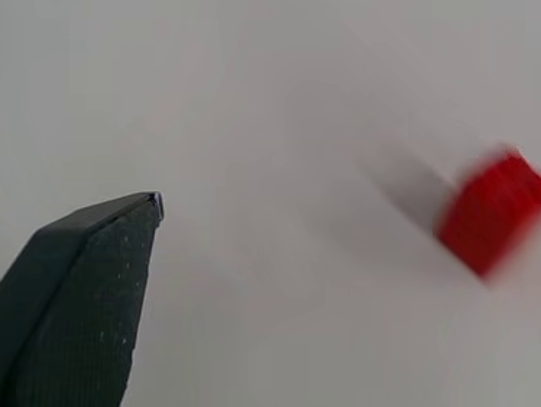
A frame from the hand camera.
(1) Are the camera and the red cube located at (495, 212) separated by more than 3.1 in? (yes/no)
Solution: Yes.
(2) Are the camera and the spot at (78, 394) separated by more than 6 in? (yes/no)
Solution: No.
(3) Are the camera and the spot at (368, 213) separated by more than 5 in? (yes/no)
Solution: Yes.
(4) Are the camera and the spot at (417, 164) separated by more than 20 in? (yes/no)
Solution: No.
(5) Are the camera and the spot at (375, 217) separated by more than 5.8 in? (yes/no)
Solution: Yes.
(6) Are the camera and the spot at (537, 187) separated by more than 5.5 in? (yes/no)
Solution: Yes.
